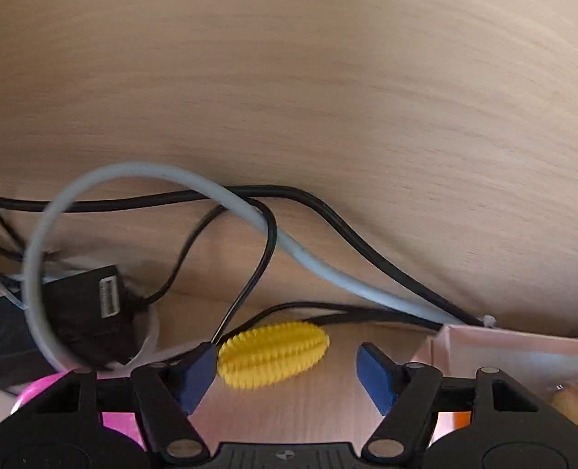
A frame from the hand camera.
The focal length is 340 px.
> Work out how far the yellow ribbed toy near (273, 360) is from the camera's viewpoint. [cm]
Around 18.1 centimetres.
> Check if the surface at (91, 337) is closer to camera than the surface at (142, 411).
No.
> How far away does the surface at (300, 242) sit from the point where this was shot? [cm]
Maybe 19.4 centimetres.
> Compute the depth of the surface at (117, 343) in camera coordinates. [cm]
Maybe 18.7 centimetres.
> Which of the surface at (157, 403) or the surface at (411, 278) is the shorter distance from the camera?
The surface at (157, 403) is closest.
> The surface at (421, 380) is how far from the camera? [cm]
It's about 8.5 centimetres away.
